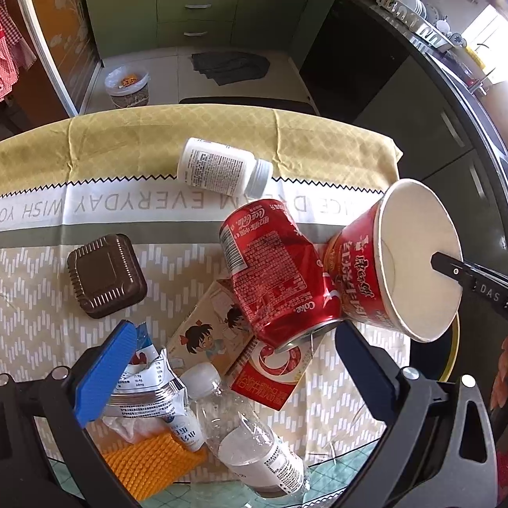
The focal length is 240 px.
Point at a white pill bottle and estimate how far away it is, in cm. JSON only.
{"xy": [222, 166], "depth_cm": 20.1}
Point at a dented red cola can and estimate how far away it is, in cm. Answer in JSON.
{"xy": [273, 274], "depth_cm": 16.1}
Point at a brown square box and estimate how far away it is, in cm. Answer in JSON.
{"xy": [107, 276], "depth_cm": 18.4}
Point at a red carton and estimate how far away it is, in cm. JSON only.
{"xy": [269, 371], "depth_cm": 18.2}
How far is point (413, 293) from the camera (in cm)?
19.8
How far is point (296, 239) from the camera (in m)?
0.166
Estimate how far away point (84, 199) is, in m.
0.218
